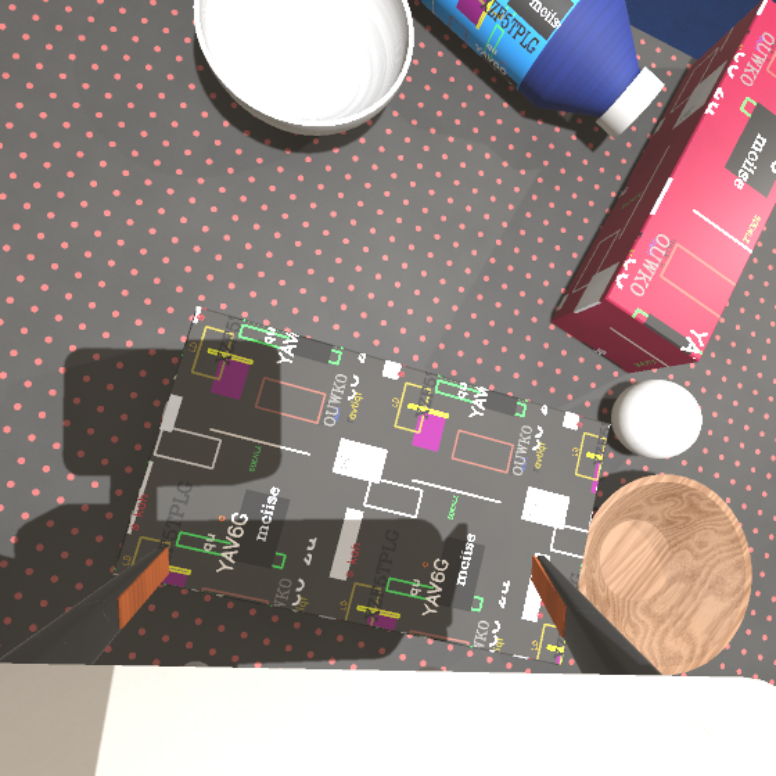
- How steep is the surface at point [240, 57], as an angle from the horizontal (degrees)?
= 41
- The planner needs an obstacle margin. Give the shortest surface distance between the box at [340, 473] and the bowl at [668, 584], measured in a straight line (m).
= 0.012
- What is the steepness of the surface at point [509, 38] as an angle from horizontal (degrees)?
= 75
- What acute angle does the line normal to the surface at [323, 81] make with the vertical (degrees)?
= 0
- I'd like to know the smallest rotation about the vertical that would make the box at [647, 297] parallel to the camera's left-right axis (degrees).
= 59
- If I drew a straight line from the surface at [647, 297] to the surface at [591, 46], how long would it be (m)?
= 0.117
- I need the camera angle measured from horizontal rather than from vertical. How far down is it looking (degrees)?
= 79
